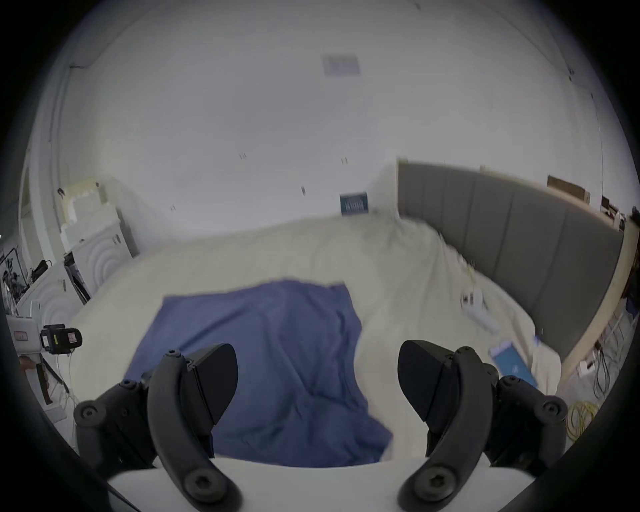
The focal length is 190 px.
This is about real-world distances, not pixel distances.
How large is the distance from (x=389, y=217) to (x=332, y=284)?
1.983 ft

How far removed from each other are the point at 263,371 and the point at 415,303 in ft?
1.234

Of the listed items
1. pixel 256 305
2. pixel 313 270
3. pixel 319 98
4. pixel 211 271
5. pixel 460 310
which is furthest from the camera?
pixel 319 98

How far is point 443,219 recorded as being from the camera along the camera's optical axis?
0.627 meters

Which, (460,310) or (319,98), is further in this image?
(319,98)

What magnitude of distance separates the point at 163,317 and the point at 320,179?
3.470ft

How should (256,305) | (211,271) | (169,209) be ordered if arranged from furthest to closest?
(169,209) → (211,271) → (256,305)

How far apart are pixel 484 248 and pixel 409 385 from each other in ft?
1.829

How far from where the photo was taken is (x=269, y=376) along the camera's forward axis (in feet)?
1.013

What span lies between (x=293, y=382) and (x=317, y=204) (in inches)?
40.76

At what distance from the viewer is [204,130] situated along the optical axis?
880mm

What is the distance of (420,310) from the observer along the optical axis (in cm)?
39.7

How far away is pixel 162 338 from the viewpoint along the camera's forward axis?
1.253ft

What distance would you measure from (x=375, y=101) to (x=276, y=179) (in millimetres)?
792

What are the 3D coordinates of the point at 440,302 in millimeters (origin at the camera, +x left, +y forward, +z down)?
(-299, 402, 115)

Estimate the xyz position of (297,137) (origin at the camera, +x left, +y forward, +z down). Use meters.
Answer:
(0.133, 0.970, -0.699)

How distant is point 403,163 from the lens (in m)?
0.909

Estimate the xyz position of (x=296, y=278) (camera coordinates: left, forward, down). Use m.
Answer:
(0.075, 0.589, 0.070)

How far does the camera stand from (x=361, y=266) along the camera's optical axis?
596 mm

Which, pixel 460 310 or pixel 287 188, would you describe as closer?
pixel 460 310

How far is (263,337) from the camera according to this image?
0.390 m

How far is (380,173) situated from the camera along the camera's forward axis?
1089 millimetres

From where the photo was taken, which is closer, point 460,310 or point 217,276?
point 460,310
